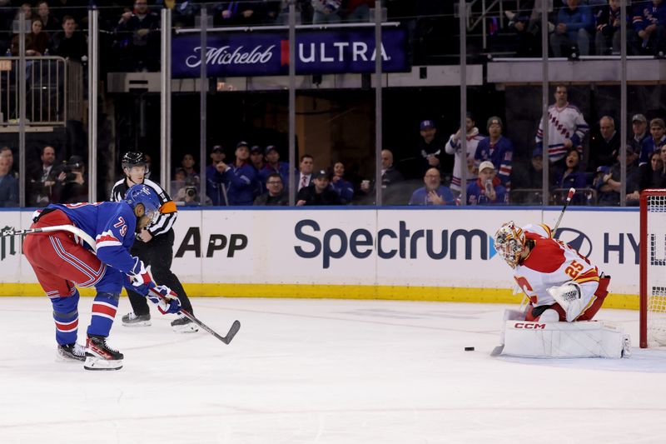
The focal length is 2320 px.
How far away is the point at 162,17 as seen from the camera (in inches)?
802

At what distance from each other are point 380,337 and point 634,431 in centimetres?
622

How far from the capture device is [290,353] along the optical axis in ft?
42.5

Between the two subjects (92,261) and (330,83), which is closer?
(92,261)

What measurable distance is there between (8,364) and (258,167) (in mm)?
8411

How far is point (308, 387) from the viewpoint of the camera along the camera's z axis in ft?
34.4

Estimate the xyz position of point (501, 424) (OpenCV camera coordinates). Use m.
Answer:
(0.63, 0.76, 8.70)

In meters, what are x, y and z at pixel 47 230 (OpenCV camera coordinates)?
(-1.39, 0.04, 11.29)

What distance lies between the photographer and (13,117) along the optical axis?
20.4 metres

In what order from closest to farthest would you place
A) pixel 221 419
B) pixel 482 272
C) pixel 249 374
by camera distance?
pixel 221 419, pixel 249 374, pixel 482 272

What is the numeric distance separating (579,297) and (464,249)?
23.0 feet

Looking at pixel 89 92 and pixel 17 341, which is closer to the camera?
pixel 17 341

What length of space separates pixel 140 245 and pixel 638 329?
3355mm

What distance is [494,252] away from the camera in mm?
18937

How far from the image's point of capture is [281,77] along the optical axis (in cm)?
2030

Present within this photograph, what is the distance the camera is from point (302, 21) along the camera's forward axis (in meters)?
20.3

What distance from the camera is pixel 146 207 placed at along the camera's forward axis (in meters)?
11.5

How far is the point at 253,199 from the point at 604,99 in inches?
135

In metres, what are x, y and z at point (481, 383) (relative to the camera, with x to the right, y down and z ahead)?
(0.69, 0.74, 10.71)

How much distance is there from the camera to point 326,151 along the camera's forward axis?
65.9 ft

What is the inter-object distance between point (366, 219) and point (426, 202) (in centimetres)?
53

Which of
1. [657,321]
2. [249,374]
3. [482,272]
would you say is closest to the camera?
[249,374]
